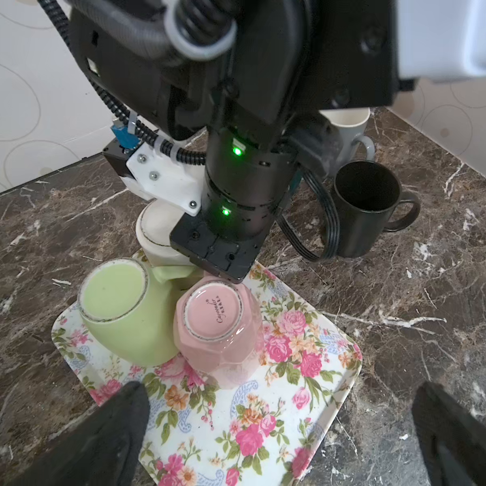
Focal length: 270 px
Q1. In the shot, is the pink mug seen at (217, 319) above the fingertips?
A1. yes

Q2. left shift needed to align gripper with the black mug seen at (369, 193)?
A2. no

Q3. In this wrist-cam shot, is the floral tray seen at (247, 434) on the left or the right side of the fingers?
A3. left

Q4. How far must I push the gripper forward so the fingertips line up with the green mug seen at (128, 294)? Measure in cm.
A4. 12.4

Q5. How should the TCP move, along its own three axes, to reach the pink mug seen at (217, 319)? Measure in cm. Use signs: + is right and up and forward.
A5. [-5.0, -6.2, 10.5]

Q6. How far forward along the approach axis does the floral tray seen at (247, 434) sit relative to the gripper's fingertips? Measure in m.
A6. 0.099

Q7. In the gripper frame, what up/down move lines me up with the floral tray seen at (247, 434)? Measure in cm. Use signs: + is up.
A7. -19.5

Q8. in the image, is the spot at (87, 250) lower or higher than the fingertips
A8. higher

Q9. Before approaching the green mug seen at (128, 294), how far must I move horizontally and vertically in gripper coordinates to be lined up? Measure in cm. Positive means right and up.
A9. [-12.8, -5.3]

